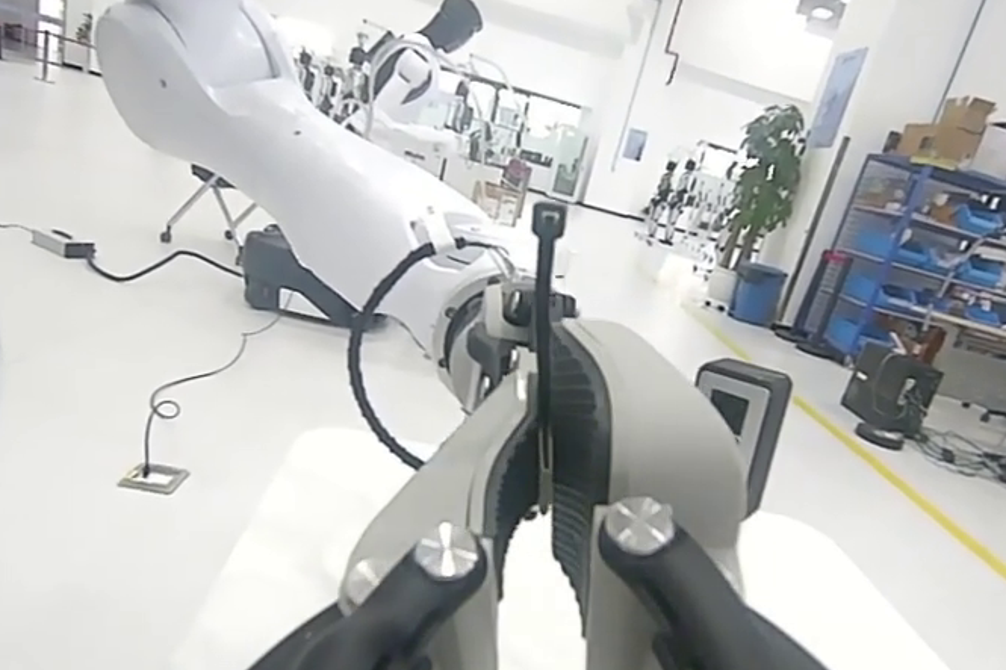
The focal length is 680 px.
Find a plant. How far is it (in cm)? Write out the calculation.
Pixel: (775, 136)
Endpoints: (752, 250), (781, 106)
Span in the image = √((781 − 752)² + (250 − 106)²) = 147 px
Actual span ≈ 117.1 cm
Depth = focal length × actual span ÷ span in the image = 680 × 117.1 ÷ 147 = 541.7 cm
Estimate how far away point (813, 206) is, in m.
4.970
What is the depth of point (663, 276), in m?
5.938
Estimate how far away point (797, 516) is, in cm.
241.8
